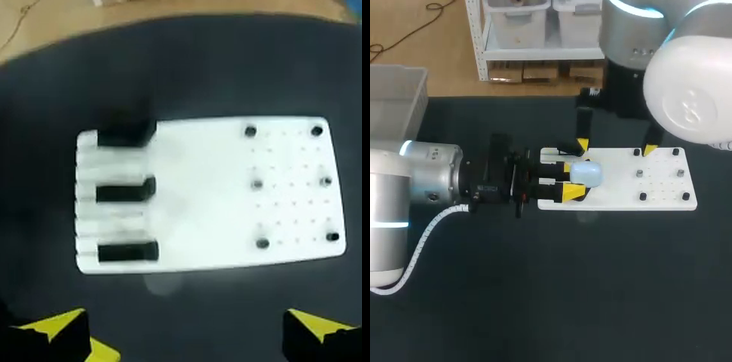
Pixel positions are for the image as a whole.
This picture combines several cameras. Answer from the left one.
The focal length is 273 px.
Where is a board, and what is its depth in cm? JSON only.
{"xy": [226, 195], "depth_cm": 27.9}
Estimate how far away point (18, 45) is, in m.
1.181
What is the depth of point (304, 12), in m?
1.135
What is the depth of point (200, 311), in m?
0.274
